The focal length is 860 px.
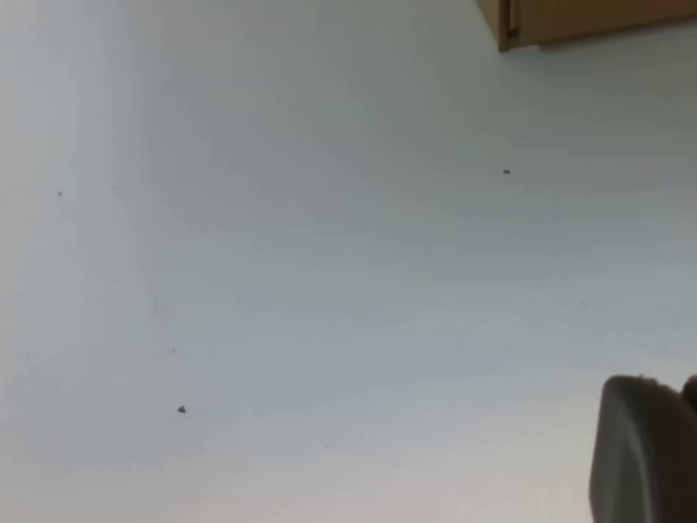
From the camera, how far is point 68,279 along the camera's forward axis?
359 mm

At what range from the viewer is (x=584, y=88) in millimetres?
408

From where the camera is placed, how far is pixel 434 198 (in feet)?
1.194

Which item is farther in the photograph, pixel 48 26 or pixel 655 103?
pixel 48 26

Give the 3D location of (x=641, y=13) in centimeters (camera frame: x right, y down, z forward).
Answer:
(14.5, -12.3, 43.2)

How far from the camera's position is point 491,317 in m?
0.309

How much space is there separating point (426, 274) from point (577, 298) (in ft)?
0.185

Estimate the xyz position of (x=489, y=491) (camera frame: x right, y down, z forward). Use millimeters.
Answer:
(42, 69, 258)

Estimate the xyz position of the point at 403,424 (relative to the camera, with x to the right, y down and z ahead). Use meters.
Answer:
(0.018, 0.053, 0.280)

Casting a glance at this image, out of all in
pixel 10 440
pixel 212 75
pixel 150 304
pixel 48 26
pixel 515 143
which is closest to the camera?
pixel 10 440

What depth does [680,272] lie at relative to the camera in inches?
12.30

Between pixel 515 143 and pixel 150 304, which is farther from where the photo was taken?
pixel 515 143

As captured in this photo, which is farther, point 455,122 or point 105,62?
point 105,62

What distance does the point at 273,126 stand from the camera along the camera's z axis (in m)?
0.424

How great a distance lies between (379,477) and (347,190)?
14.8cm

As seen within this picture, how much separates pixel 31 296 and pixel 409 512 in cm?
18.7

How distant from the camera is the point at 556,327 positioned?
301mm

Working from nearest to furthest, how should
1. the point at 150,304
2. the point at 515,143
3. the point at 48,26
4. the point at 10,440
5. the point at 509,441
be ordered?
the point at 509,441 < the point at 10,440 < the point at 150,304 < the point at 515,143 < the point at 48,26

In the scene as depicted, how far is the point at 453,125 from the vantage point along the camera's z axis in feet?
1.320

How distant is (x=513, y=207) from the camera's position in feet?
1.155

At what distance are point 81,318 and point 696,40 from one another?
316 mm

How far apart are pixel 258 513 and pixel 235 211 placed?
0.501ft

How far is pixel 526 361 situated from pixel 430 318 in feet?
0.127
